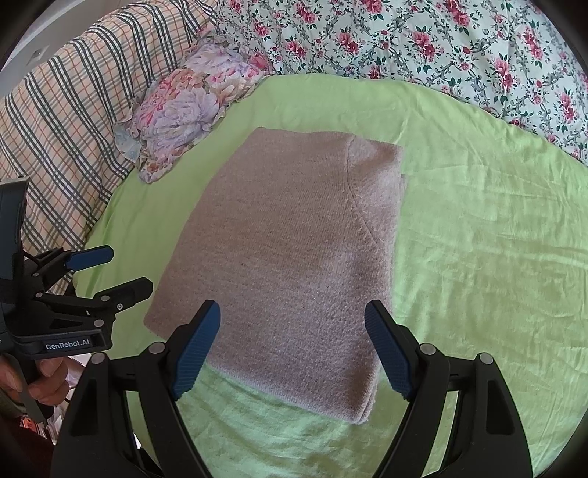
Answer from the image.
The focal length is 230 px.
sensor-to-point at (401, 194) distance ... 23.3 cm
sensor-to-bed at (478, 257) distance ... 18.1 cm
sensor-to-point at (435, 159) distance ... 23.9 cm
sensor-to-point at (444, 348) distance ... 14.9 cm
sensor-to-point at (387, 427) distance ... 12.7 cm
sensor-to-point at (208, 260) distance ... 18.8 cm
